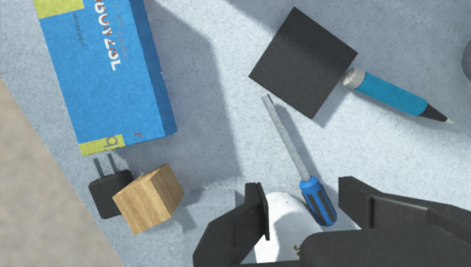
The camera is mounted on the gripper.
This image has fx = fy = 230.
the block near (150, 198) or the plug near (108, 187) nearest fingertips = the block
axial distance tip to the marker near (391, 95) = 5.0 cm
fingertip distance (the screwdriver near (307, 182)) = 5.5 cm
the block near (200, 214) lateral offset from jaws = left: 6.8 cm
